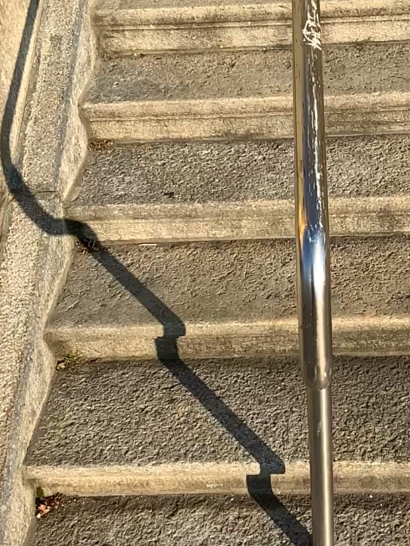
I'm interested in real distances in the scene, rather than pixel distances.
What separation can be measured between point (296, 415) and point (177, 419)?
0.86ft

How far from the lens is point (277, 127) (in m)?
2.23

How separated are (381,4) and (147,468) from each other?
1.50m

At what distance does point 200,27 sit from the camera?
242 cm

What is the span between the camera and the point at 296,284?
178 cm

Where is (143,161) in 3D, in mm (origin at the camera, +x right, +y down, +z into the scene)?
(-164, -296, 2181)

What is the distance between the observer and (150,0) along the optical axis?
8.10 feet

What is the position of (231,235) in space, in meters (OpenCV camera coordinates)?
(0.07, -0.10, 2.08)

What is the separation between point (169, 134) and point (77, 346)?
26.0 inches

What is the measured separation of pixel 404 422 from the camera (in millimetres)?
1722

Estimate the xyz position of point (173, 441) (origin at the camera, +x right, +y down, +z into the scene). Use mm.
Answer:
(-66, 362, 1755)

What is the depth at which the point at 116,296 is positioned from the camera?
1.97 meters

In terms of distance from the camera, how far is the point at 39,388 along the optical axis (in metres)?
1.87

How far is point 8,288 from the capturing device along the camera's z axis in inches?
75.0

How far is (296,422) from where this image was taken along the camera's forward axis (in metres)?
1.74

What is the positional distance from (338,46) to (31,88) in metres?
0.86
